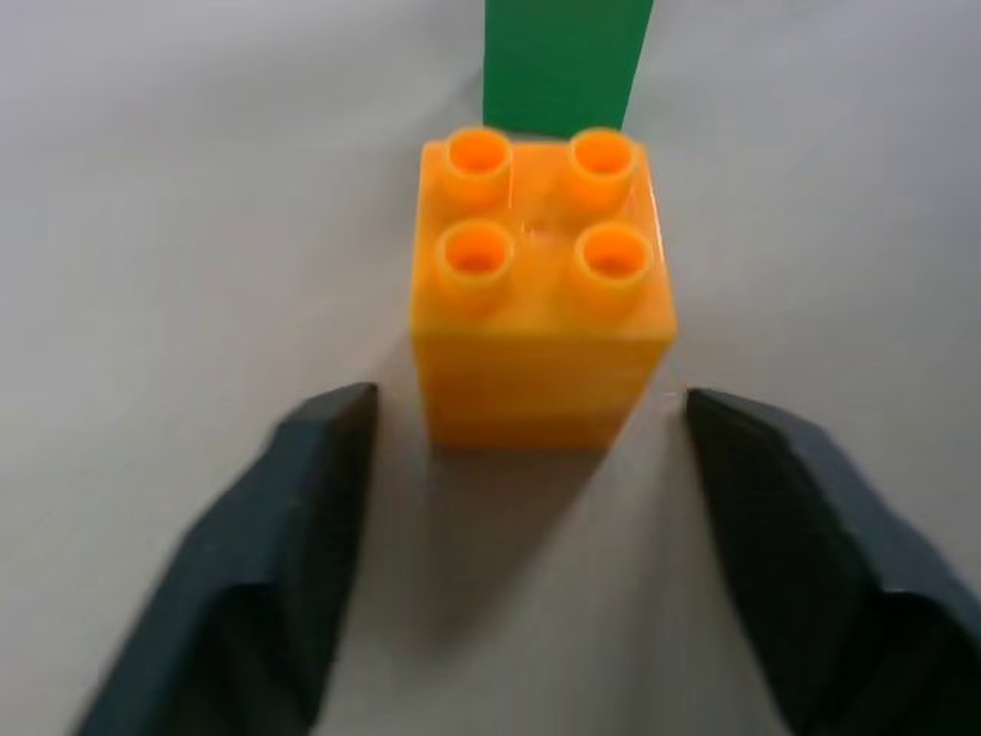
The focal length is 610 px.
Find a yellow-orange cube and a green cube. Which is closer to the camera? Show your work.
Yellow-orange cube: pixel (540, 292), depth ≈ 7.6 cm
Green cube: pixel (566, 62), depth ≈ 11.8 cm
Compare the depths: 7.6 < 11.8
Closer to the camera: yellow-orange cube
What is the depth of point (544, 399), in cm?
8.6
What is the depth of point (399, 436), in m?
0.099
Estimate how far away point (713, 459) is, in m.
0.093
